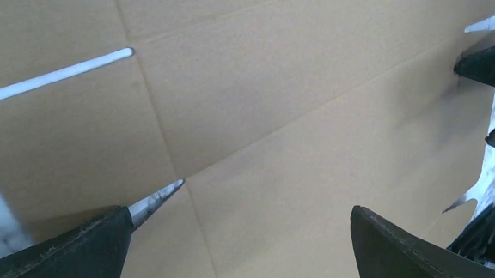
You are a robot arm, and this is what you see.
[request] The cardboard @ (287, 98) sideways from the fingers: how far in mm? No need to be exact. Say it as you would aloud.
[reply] right by twenty-three millimetres
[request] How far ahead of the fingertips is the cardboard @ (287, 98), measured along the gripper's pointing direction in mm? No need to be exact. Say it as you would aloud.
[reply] sixty-six millimetres
